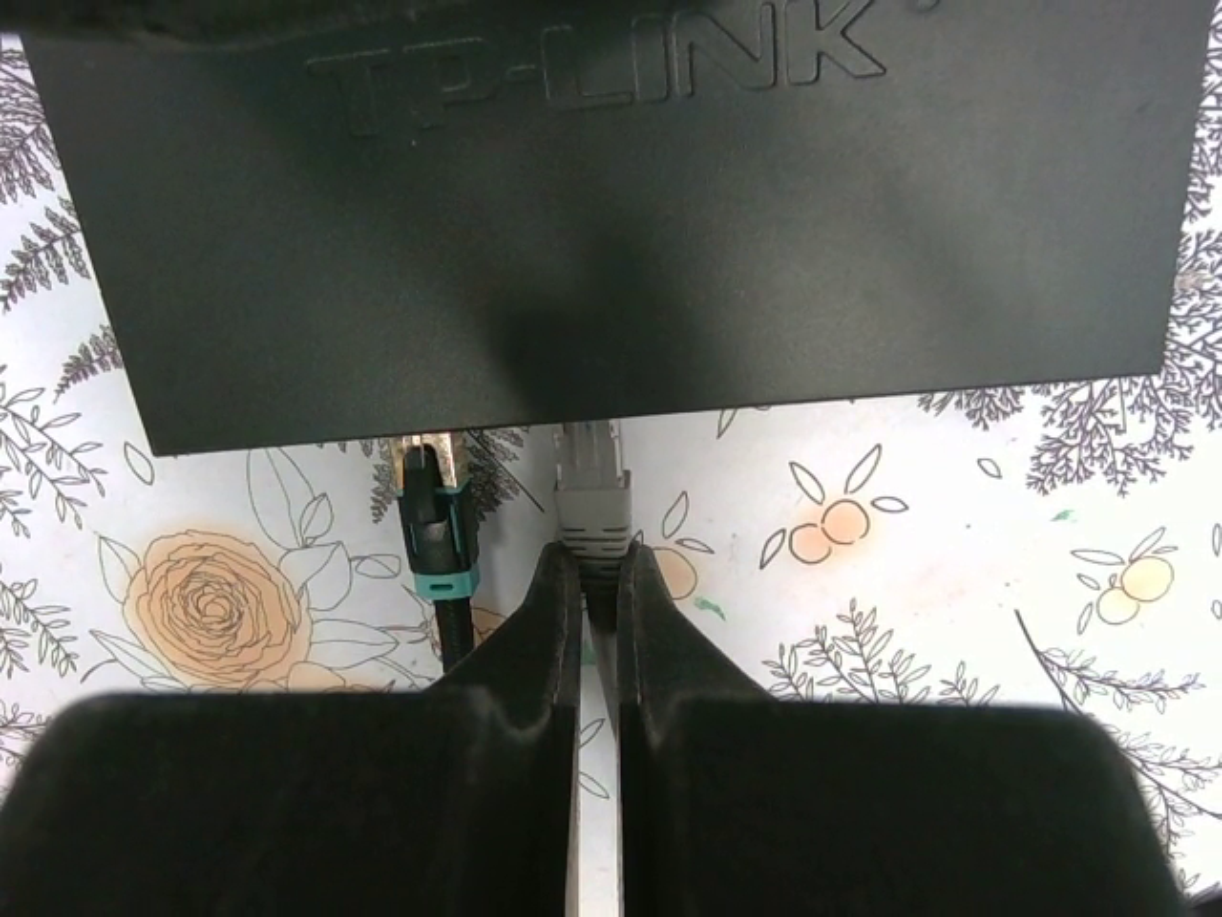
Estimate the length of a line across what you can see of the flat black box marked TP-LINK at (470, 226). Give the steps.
Actual size: about 15.7 cm
Edge pixels: (84, 228), (1181, 223)
Size in pixels = sqrt((1181 - 84)^2 + (228 - 223)^2) = 1097 px
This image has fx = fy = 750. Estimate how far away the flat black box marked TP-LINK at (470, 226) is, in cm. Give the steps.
Depth = focal length * actual size / size in pixels = 750 * 15.7 / 1097 = 10.7 cm
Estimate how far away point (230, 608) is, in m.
0.162
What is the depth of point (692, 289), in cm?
10.8
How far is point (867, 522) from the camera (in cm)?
14.6
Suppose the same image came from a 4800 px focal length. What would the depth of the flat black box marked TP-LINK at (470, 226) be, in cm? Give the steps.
Depth = focal length * actual size / size in pixels = 4800 * 15.7 / 1097 = 68.7 cm
